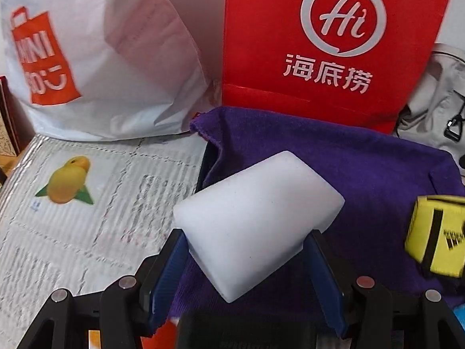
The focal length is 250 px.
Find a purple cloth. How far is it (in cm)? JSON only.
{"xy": [369, 166], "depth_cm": 27.5}
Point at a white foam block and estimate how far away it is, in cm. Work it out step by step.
Location: (258, 210)
Edges: (230, 175), (290, 258)
Apparent size = sqrt((290 - 230)^2 + (258 - 175)^2) = 102 px
Physical size ≈ 5.2 cm
Depth = focal length * physical size / apparent size = 250 * 5.2 / 102 = 12.7 cm
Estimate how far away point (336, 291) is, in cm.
6.8
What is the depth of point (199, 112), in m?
0.280
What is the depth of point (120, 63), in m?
0.163
